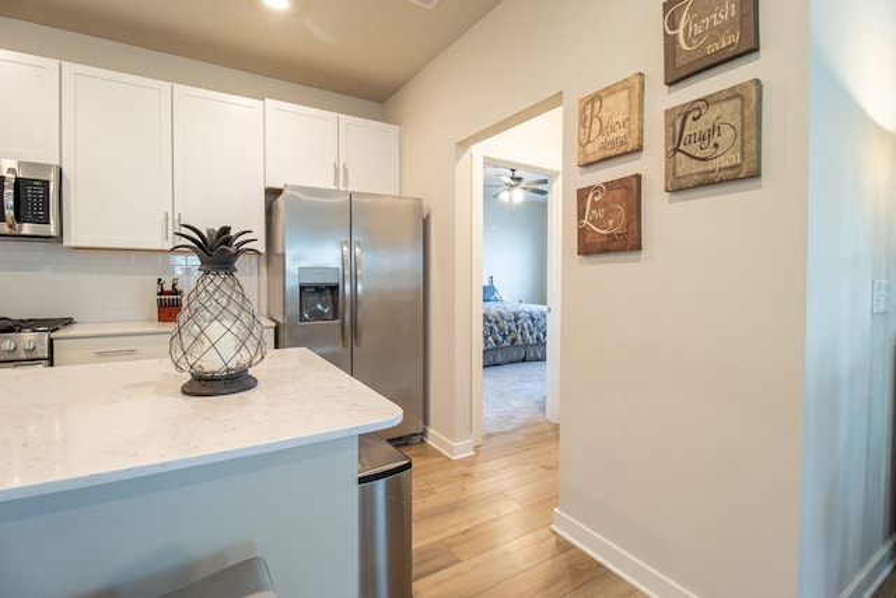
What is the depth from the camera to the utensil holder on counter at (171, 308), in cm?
291.0
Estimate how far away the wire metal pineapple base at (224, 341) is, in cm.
112.2
